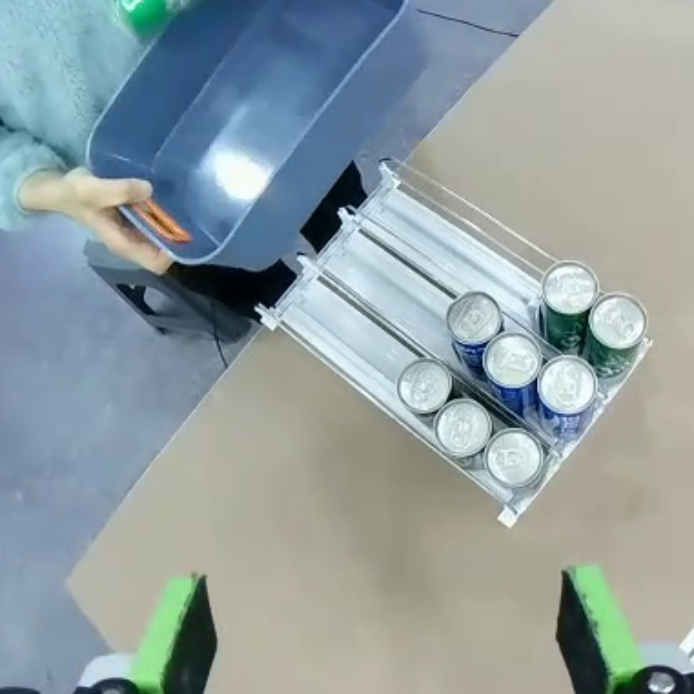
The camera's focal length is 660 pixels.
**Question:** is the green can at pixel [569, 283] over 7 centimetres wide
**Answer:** No.

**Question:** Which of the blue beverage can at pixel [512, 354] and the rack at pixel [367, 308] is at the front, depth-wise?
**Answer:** The blue beverage can.

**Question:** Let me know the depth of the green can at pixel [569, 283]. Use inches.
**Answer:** I'd say 22.3 inches.

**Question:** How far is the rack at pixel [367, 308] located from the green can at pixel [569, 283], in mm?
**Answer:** Somewhere around 265 millimetres.

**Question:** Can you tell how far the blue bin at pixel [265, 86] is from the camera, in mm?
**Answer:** Its depth is about 640 millimetres.

